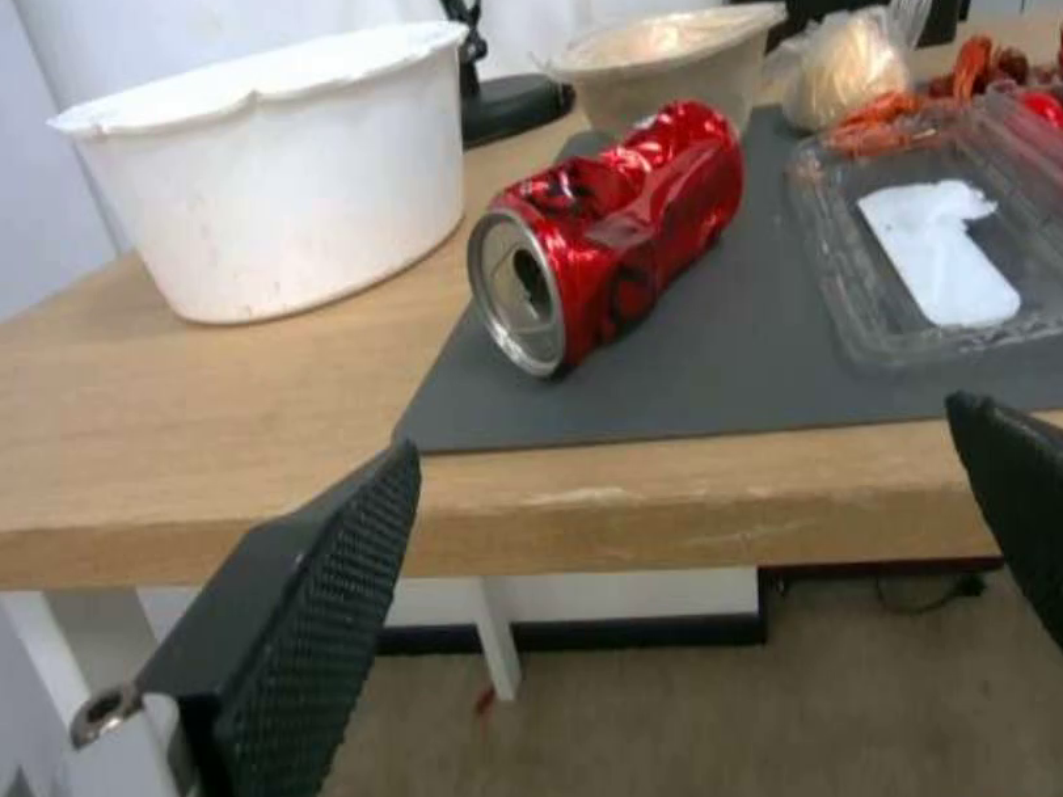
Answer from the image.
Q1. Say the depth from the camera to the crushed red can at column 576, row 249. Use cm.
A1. Estimated at 24.5 cm.

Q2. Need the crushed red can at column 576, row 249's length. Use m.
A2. I'd guess 0.141 m.

